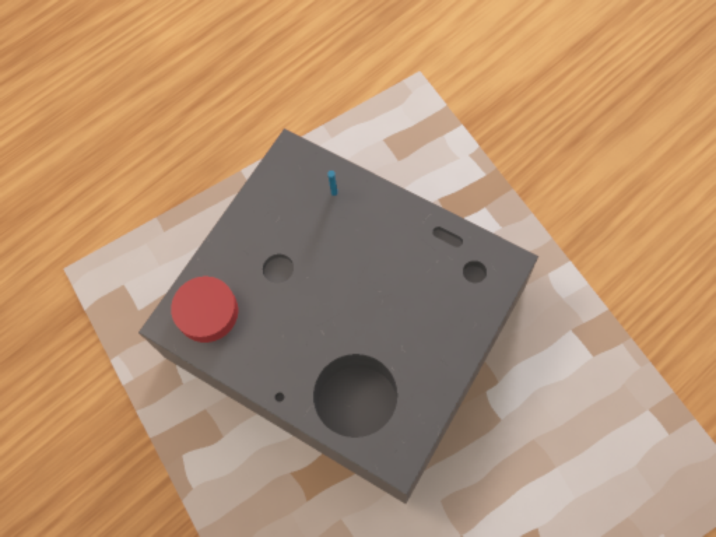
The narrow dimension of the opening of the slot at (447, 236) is 0.7 centimeters.
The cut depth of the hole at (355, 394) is 2.8 centimeters.
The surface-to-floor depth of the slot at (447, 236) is 0.4 centimeters.
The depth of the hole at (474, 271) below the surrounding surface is 0.8 centimeters.
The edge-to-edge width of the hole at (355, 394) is 4.6 centimeters.
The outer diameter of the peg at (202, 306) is 3.6 centimeters.
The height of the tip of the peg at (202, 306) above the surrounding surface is 1.1 centimeters.
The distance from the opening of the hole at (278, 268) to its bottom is 0.5 centimeters.
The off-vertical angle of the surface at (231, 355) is 90°.
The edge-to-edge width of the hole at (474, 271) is 1.4 centimeters.
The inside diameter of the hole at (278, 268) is 1.8 centimeters.
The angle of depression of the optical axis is 68°.
